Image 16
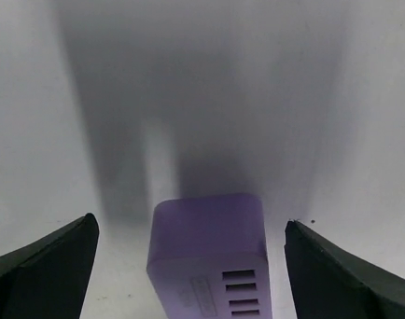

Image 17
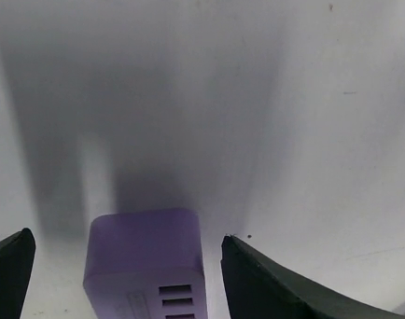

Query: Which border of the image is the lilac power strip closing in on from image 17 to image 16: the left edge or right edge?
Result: right edge
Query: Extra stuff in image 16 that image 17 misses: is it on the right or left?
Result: left
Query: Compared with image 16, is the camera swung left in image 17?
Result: no
